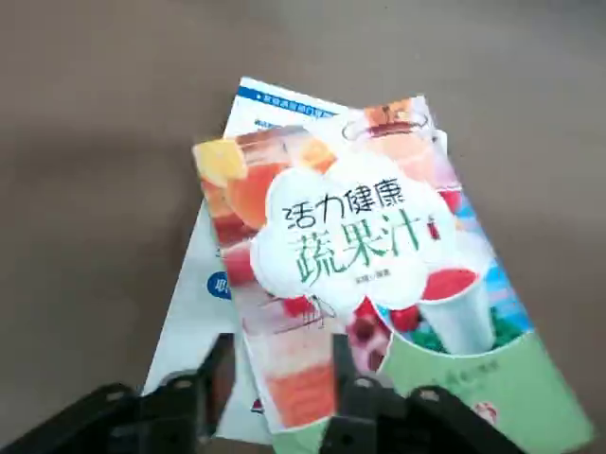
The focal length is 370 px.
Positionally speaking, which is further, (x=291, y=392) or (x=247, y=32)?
(x=247, y=32)

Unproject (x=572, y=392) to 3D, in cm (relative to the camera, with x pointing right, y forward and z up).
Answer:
(21.1, 28.7, -12.6)

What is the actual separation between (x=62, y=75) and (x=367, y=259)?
0.958 ft

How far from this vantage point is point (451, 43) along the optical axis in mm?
404

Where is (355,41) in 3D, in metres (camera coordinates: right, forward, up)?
(0.053, 0.378, 0.198)

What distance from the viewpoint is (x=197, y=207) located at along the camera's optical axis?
0.28 metres

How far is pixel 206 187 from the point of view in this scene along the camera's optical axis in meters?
0.26

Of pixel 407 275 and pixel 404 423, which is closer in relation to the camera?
pixel 404 423

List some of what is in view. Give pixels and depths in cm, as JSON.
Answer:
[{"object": "white book", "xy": [191, 312], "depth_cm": 22.6}, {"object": "fruit-juice paperback", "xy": [327, 247], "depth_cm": 24.9}]

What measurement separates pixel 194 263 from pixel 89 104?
17.5 centimetres

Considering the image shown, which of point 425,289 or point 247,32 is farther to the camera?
point 247,32

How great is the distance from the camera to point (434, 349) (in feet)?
0.77

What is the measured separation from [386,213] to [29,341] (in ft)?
0.82

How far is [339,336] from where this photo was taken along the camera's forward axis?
0.475 feet

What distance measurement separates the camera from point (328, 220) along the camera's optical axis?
0.26 metres

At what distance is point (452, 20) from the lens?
1.371 ft

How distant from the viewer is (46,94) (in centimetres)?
29.5

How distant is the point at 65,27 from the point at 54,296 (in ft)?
0.79
